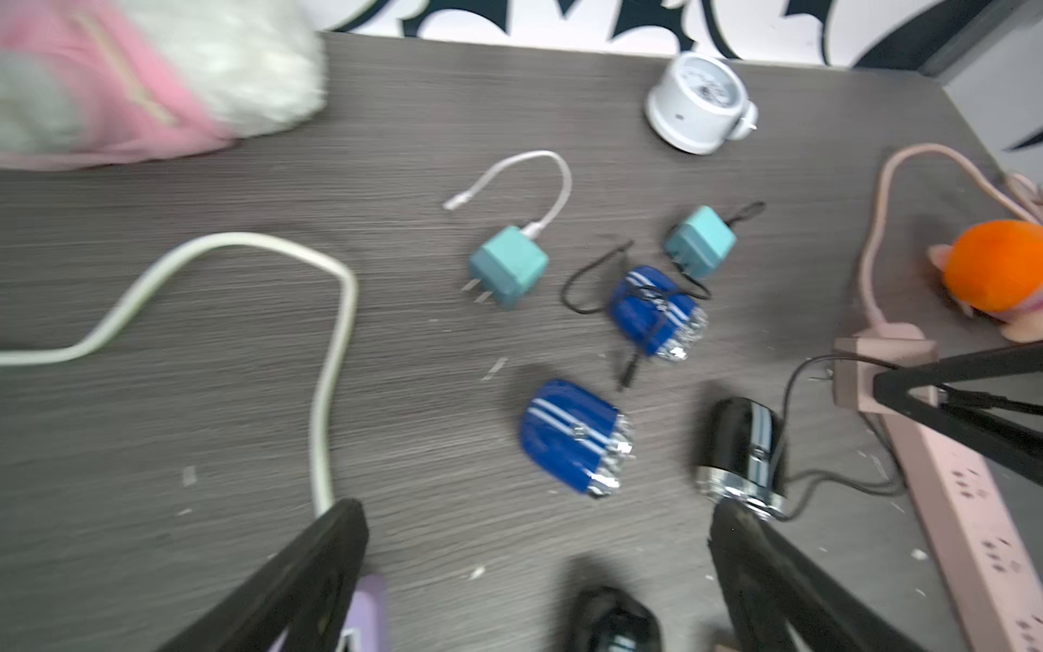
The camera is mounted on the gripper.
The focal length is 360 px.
- the blue white-striped shaver span across: 7 cm.
- the short white lead vs the blue white-striped shaver farther: The short white lead.
